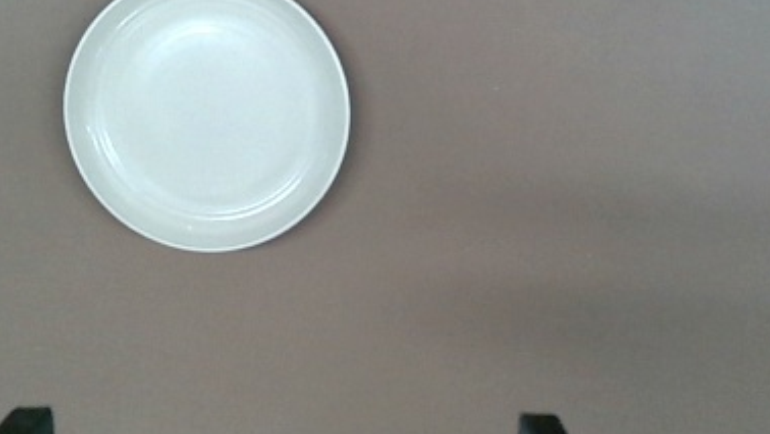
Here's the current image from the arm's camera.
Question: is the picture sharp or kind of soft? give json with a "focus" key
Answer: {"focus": "kind of soft"}

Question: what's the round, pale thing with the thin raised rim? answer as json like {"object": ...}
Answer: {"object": "plate"}

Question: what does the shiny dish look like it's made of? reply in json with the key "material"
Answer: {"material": "glazed ceramic"}

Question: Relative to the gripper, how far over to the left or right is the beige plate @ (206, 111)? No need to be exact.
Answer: left 9cm

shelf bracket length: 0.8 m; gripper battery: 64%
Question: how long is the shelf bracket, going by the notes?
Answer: 0.8 m

